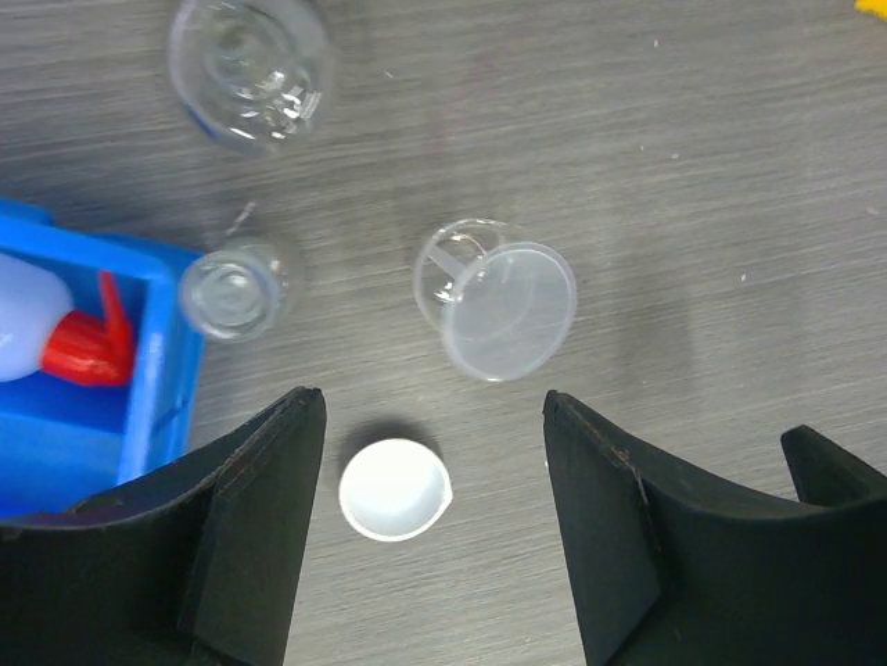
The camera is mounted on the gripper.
Q: Is the claw left of the blue divided bin at column 75, row 443?
A: No.
Q: In which horizontal direction in the image should the gripper be moved to line up with the white squeeze bottle?
A: Left.
Q: Which vertical direction in the frame gets the white squeeze bottle over to the blue divided bin at column 75, row 443?
A: Down.
Q: Which horizontal direction should the red nozzle be moved so that it is in the centre of the image, not off to one side?
A: Right.
Q: Quick check: if the gripper pushes 0.15 m straight ahead, do the fingertips stop short of the red nozzle?
A: No.
